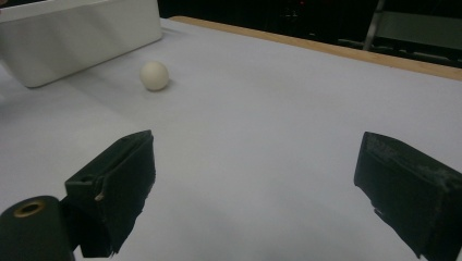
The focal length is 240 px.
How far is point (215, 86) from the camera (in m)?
0.338
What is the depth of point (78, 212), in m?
0.061
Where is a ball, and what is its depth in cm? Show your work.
Position in the image: (153, 74)
Edge pixels: (154, 61), (154, 90)
Apparent size = 90 − 61 = 29 px
True size ≈ 4.0 cm
Depth = focal length × true size ÷ apparent size = 240 × 4.0 ÷ 29 = 33.1 cm
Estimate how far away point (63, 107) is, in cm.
31.5
